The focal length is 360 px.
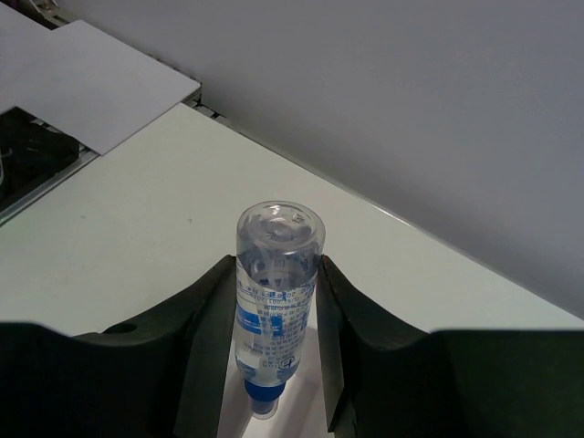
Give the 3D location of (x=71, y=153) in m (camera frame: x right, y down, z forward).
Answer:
(-0.240, -0.077, 0.385)

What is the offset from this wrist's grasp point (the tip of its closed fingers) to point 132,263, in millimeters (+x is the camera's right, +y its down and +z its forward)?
(-147, 21, 193)

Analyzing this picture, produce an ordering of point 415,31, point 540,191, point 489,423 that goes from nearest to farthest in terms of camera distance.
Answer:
1. point 489,423
2. point 415,31
3. point 540,191

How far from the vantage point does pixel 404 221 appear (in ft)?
1.67

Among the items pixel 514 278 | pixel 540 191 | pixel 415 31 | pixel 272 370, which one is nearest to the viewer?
pixel 272 370

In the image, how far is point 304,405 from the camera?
0.30 metres

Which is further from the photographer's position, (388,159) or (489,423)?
(388,159)

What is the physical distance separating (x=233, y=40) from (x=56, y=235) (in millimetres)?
310

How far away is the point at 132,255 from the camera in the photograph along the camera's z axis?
34.8cm

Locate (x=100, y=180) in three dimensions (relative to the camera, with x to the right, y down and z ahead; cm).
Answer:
(-21.0, -4.8, 38.9)

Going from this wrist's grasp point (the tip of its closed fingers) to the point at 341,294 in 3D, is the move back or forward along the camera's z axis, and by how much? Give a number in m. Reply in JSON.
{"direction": "back", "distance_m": 0.049}

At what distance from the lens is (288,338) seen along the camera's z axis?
5.43 inches

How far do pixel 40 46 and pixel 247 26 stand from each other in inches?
11.68

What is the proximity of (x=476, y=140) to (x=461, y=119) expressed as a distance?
0.03 m

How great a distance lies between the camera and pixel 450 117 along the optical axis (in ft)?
1.30

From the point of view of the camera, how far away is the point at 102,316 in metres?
0.31

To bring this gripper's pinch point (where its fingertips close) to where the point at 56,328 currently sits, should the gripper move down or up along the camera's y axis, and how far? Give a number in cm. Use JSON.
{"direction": "down", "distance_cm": 7.0}

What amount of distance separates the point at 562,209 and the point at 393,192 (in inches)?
7.64

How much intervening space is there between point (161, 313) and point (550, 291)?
1.832ft

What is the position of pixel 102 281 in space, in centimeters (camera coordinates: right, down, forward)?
(-17.4, 5.2, 32.6)

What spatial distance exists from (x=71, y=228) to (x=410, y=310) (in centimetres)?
36.0

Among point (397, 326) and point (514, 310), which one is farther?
point (514, 310)

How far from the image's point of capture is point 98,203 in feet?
1.22

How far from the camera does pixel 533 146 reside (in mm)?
376

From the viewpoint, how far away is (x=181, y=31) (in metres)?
0.48

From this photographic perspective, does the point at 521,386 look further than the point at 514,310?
No

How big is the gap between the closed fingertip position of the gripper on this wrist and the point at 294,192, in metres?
0.31
